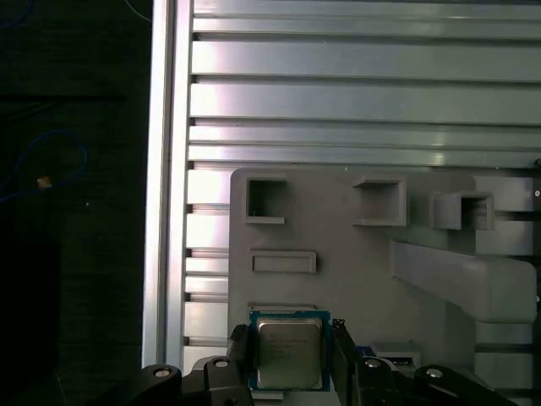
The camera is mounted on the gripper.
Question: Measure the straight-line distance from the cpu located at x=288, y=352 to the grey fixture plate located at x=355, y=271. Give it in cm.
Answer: 16.3 cm

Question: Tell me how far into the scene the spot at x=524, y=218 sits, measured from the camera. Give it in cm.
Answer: 30.3 cm

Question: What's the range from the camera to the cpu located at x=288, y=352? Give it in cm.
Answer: 14.5 cm

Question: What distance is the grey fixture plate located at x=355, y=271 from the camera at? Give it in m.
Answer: 0.294 m

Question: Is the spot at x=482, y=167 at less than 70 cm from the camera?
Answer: Yep

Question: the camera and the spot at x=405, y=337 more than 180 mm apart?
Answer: Yep

